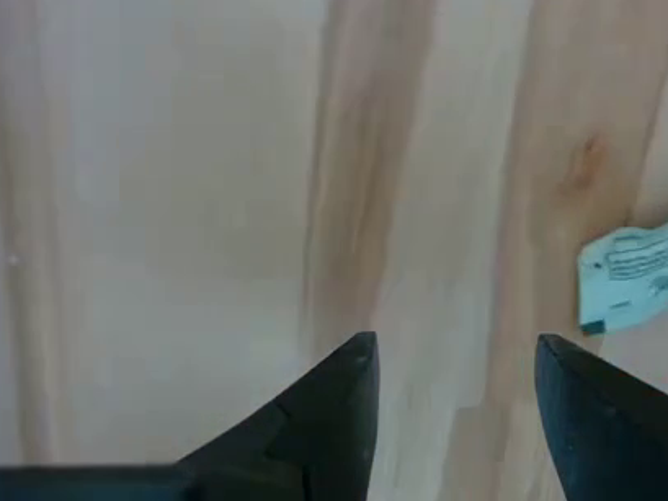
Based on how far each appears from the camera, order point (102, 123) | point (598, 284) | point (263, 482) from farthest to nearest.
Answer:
point (598, 284), point (102, 123), point (263, 482)

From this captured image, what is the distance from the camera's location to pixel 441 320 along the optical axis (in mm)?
132

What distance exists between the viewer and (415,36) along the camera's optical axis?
10.9cm

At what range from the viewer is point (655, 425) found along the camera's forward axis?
6.1cm

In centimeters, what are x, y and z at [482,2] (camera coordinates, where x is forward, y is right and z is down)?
(11.0, 3.1, -5.3)

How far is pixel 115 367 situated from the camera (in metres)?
0.120

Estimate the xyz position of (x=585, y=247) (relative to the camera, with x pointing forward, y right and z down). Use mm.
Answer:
(133, 67, -1)

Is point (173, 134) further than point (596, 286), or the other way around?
point (596, 286)

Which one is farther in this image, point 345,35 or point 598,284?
point 598,284

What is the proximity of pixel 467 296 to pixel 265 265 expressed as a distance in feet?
0.167

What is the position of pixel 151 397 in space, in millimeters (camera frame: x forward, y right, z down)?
(124, -40, 33)

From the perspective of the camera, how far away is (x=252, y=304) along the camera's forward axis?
0.122 m

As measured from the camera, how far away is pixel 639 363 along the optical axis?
0.151 metres

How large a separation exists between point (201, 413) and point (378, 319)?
4.7 centimetres

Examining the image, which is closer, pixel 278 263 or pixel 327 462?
pixel 327 462

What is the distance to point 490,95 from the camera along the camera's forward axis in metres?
0.116

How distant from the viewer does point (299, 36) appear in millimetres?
106

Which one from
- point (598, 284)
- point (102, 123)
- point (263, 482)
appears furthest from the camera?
point (598, 284)

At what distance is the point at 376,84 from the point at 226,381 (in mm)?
75

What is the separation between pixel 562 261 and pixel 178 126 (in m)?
0.098

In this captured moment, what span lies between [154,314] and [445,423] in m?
0.081

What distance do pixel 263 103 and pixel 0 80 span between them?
4.4 cm

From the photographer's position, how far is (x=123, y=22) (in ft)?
0.329
